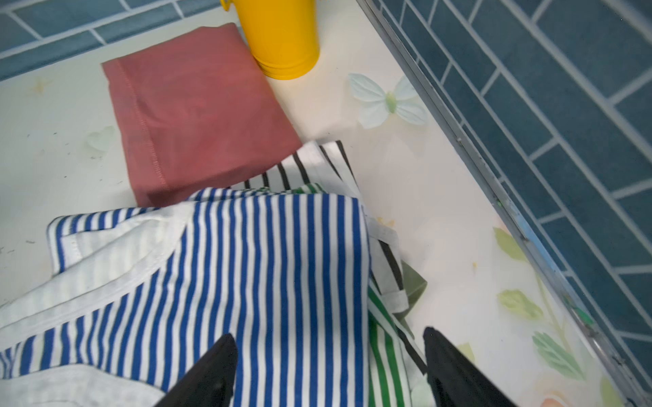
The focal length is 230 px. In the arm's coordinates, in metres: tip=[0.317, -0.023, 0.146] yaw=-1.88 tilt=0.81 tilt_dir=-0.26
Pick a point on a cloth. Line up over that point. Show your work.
Cloth: at (207, 130)
Going straight down, the gripper lands at: (332, 325)
Offset right in the picture ~ -0.146 m
Offset up in the picture ~ 0.182 m
Picture right, in the arm's axes = (cos(yaw), sin(yaw)) = (cos(-1.88), sin(-1.88)) = (-0.304, -0.953)
Picture up, in the arm's axes = (-sin(yaw), cos(yaw)) = (0.953, -0.304)
Move = offset right * picture right + offset up * picture up = -0.146 * (-0.304, -0.953) + 0.182 * (0.953, -0.304) = (0.218, 0.084) m
Target = tip + move = (0.317, -0.023) + (0.218, 0.084) = (0.535, 0.061) m
Distance to move = sqrt(0.218**2 + 0.084**2) = 0.234 m
Lined up before the move (within 0.02 m)? 0.234 >= 0.02, so no
